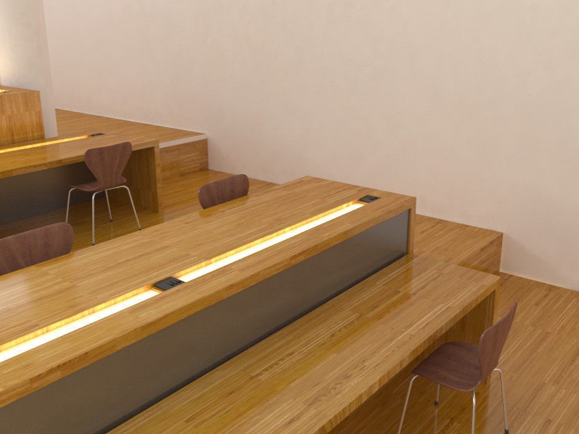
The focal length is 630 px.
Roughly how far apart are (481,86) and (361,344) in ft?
8.74

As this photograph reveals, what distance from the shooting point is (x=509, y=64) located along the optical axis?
171 inches

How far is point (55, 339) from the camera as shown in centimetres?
201

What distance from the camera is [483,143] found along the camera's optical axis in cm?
461

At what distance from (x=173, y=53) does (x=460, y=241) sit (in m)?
3.64

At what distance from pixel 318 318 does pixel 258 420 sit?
75cm

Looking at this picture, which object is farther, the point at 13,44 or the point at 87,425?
the point at 13,44

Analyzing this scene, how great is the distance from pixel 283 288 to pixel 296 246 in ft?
0.65

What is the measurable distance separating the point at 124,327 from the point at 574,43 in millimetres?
3438

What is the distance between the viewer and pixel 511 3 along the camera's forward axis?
4.24 meters

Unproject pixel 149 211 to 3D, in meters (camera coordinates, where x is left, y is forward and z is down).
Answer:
(1.16, 5.22, -0.05)

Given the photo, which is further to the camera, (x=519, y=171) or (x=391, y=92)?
(x=391, y=92)

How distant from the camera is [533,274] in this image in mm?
4627

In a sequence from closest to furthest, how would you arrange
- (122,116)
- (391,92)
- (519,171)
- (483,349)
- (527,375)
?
(483,349) < (527,375) < (519,171) < (391,92) < (122,116)

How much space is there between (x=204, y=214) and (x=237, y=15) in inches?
127

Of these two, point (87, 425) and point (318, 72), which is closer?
point (87, 425)

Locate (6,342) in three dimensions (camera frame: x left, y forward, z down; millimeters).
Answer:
(883, 1988, 392)

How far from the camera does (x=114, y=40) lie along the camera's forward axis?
7.05 m

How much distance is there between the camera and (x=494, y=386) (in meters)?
3.35

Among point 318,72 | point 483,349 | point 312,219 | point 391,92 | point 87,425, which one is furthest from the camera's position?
point 318,72

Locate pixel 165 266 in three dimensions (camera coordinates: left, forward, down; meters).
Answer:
(0.50, 2.56, 0.20)

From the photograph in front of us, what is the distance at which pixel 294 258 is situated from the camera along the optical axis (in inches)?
106

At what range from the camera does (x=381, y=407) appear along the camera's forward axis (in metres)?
3.18
